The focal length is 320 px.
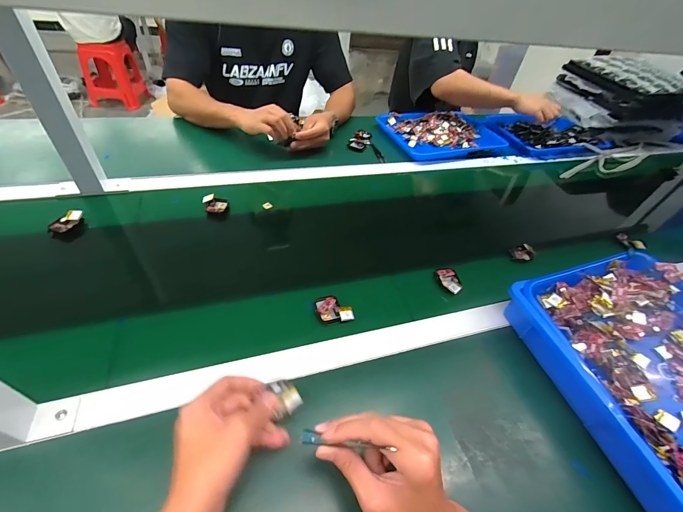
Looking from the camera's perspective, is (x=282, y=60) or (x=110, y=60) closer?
(x=282, y=60)

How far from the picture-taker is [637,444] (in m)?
0.338

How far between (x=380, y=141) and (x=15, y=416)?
2.935ft

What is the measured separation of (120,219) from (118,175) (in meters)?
0.423

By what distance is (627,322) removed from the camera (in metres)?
0.447

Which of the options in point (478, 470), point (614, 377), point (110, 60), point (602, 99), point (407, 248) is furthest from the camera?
point (110, 60)

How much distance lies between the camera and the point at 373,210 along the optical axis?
1299 millimetres

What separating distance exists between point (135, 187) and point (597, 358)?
32.23 inches

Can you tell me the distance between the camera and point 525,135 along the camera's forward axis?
3.130 feet

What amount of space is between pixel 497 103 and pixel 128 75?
8.261 ft

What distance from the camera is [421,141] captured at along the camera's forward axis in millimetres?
893

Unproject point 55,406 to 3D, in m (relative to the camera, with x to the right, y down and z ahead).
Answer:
(-0.314, 0.165, 0.348)

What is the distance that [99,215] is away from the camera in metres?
0.631

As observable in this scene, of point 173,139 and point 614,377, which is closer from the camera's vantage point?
point 614,377

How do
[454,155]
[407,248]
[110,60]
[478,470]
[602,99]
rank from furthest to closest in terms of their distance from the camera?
[110,60], [407,248], [602,99], [454,155], [478,470]

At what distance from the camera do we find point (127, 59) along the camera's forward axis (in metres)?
2.212

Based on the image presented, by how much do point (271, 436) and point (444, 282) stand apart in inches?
14.05

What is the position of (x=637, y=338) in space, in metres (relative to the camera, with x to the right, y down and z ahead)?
(0.409, 0.114, 0.439)

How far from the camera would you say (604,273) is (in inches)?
20.04

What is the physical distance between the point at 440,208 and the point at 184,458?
45.60 inches

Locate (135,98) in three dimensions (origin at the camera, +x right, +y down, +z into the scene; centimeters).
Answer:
(-149.1, -114.2, 230.1)

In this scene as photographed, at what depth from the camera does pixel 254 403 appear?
35.2 cm
